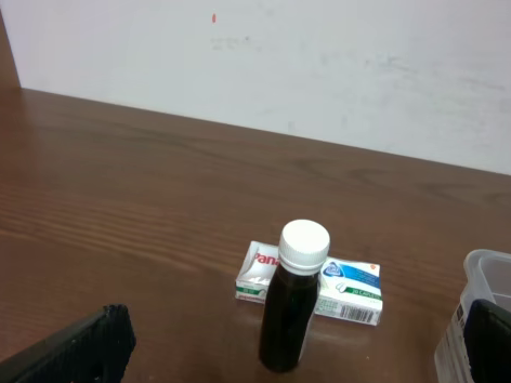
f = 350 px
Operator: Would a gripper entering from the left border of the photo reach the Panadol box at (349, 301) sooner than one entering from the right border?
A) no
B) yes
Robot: A)
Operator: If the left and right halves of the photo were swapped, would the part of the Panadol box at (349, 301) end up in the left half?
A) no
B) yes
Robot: B)
